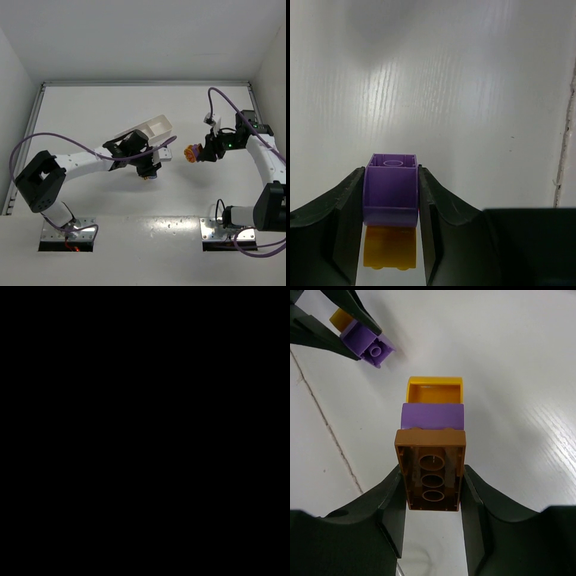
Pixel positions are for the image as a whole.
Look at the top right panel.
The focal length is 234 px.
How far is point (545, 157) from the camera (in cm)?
22.3
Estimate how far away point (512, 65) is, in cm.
21.8
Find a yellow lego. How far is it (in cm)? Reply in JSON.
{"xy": [389, 247], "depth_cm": 13.4}
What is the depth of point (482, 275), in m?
0.042
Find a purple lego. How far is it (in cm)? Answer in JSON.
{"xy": [391, 194], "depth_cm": 13.2}
